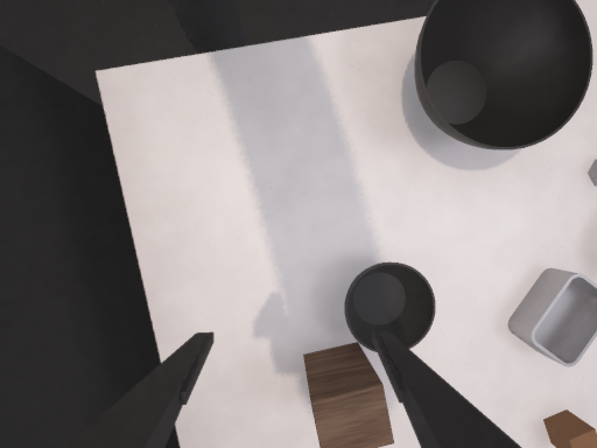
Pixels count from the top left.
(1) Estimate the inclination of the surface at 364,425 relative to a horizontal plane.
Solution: about 0°
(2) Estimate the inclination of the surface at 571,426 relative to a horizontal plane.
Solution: about 90°
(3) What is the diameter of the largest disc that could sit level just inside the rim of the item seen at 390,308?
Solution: about 3.6 inches
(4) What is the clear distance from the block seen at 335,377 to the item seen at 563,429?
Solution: about 8.9 inches
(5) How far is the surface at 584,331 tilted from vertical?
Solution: about 0°
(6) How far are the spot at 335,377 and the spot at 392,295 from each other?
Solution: about 4.4 inches
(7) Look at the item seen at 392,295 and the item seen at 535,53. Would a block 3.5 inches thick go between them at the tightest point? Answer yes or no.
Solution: yes
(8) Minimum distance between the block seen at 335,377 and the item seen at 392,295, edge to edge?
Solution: about 0.3 inches
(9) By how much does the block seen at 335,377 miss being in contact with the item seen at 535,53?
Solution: about 8.9 inches
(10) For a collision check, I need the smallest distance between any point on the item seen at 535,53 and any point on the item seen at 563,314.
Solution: about 6.3 inches
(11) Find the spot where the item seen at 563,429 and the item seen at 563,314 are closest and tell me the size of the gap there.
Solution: about 3.1 inches
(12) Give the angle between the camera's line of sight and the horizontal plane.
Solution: about 86°
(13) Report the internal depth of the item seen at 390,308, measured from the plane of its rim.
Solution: about 1.3 inches
